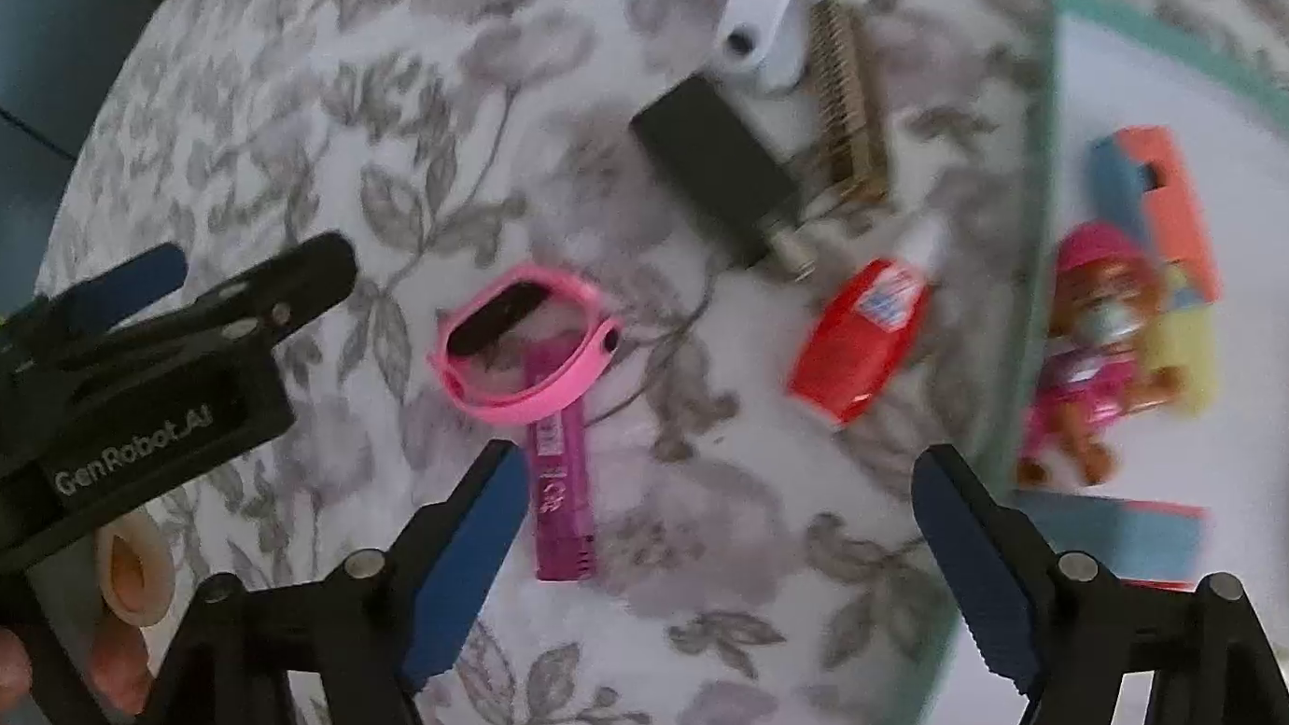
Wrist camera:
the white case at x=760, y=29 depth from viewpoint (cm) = 17
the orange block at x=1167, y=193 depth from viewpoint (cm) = 16
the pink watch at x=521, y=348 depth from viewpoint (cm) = 20
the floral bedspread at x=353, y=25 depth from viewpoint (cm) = 26
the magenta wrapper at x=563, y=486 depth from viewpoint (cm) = 17
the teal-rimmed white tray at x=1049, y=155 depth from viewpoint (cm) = 16
